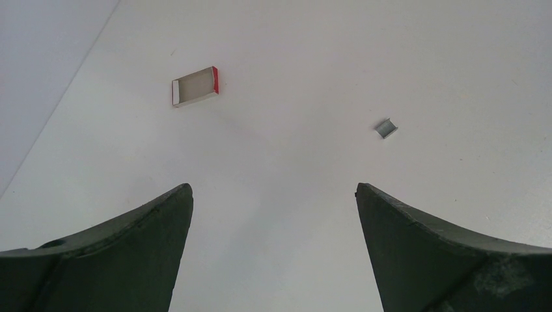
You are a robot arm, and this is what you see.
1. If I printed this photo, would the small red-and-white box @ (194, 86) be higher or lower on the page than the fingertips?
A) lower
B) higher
B
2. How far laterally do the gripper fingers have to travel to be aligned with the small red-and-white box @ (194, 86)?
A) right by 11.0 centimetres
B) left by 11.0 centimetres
B
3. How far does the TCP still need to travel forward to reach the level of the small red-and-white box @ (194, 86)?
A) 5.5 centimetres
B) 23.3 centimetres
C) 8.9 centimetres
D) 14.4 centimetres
B
